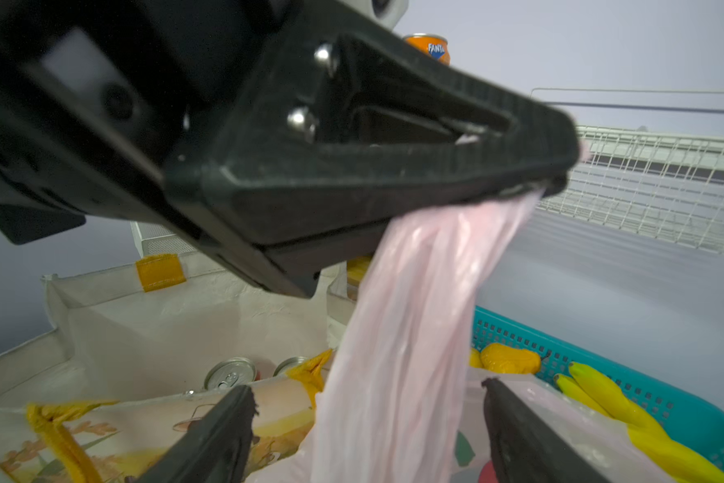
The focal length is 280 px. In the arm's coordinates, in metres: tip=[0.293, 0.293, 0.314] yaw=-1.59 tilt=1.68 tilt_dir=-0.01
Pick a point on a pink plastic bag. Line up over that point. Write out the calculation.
Pink plastic bag: pixel (414, 310)
Where the gripper would land: (361, 396)
Gap right in the picture: about 0.008 m
Gap up in the picture: about -0.015 m (as if seen from straight overhead; perspective puts the point's pixel above the landing spot)
Picture right, in the arm's axes = (cos(yaw), sin(yaw)) = (cos(-1.59), sin(-1.59)) = (-0.019, -1.000)
Picture up, in the arm's axes = (-sin(yaw), cos(yaw)) = (1.000, -0.019)
Move = gap right * picture right + gap up * picture up = 0.008 * (-0.019, -1.000) + (-0.015) * (1.000, -0.019) = (-0.015, -0.008) m
New position = tip + move = (0.293, 0.293) + (-0.015, -0.008) = (0.278, 0.285) m
Length of the move = sqrt((-0.015)^2 + (-0.008)^2) = 0.017 m
Already lined up (within 0.02 m)? 0.017 < 0.02, so yes
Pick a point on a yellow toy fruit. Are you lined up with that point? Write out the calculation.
Yellow toy fruit: pixel (502, 360)
Where the gripper would land: (361, 396)
Gap right in the picture: about 0.234 m
Gap up in the picture: about 0.259 m
Picture right, in the arm's axes = (cos(yaw), sin(yaw)) = (cos(-1.59), sin(-1.59)) = (-0.019, -1.000)
Picture up, in the arm's axes = (-sin(yaw), cos(yaw)) = (1.000, -0.019)
Move = gap right * picture right + gap up * picture up = 0.234 * (-0.019, -1.000) + 0.259 * (1.000, -0.019) = (0.255, -0.239) m
New position = tip + move = (0.293, 0.293) + (0.255, -0.239) = (0.548, 0.054) m
Length of the move = sqrt(0.255^2 + (-0.239)^2) = 0.349 m
Lined up (within 0.02 m)? 0.349 >= 0.02, so no
